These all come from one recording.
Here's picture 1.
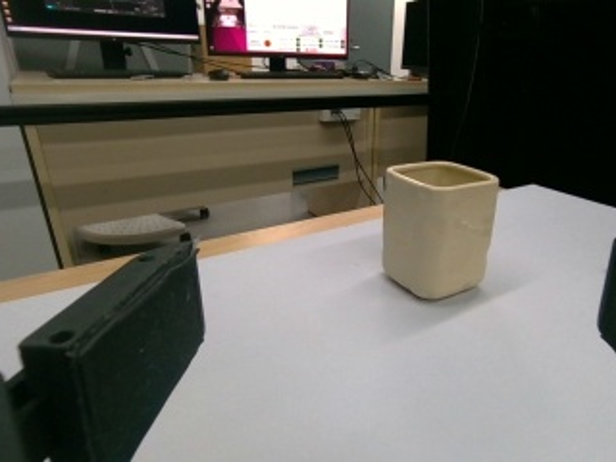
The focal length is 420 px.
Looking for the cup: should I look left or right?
right

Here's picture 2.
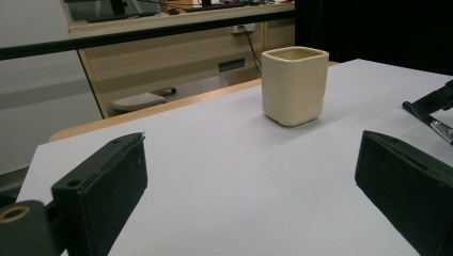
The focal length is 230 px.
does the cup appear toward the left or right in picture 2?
right

